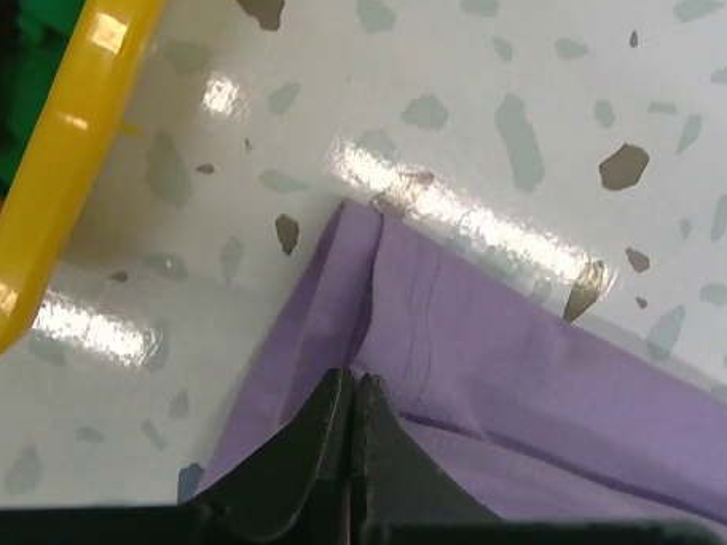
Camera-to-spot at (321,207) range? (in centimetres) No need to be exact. 20
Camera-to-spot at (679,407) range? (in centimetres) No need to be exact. 22
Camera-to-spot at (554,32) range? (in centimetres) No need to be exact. 20
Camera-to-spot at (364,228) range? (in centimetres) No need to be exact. 20
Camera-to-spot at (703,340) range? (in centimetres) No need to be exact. 23
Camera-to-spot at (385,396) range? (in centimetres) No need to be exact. 12
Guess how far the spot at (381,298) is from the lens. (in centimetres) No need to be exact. 19
